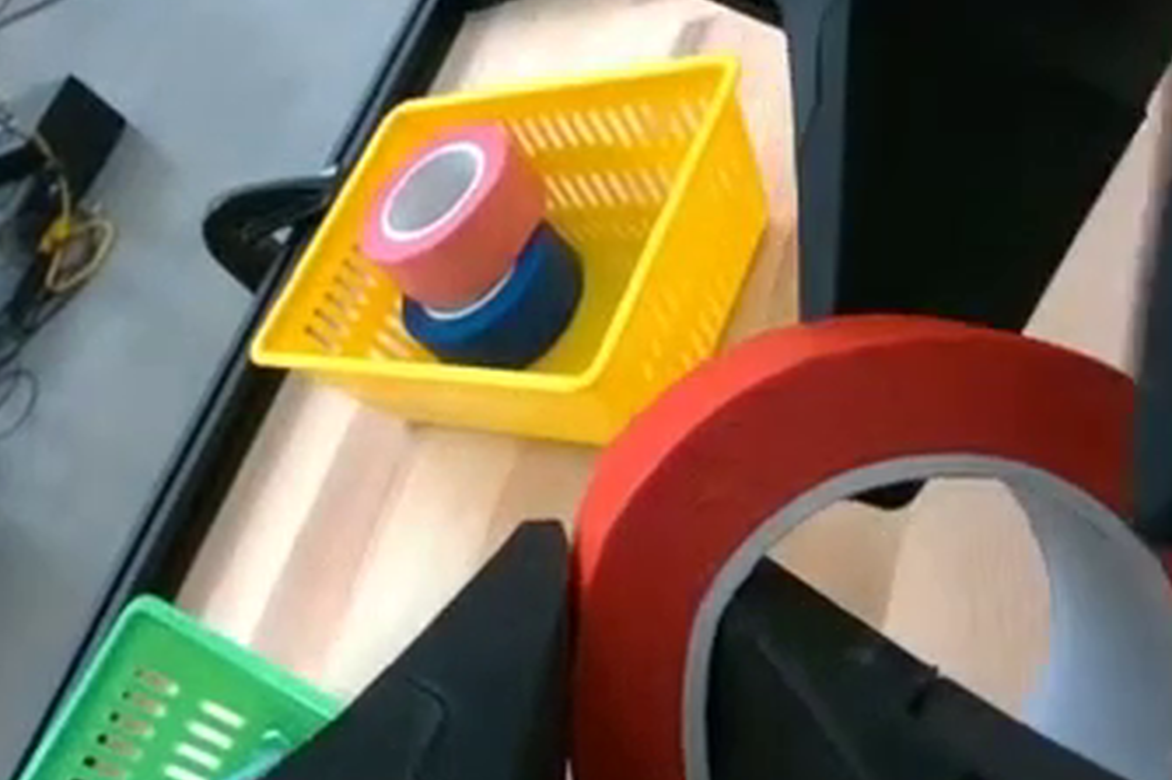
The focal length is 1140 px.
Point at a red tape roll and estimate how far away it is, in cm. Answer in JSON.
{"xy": [841, 407], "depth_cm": 8.4}
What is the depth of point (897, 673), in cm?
7.5
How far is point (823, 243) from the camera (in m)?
0.103
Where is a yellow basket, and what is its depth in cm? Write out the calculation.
Location: (638, 141)
Endpoints: (274, 307), (762, 232)
Span in the image = sqrt((762 - 274)^2 + (307 - 232)^2) = 494 px
Real span ≈ 17.1 cm
Depth = focal length * real span / span in the image = 1140 * 17.1 / 494 = 39.5 cm
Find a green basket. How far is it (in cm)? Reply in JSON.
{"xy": [180, 715], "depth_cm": 34.3}
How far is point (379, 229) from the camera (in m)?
0.398
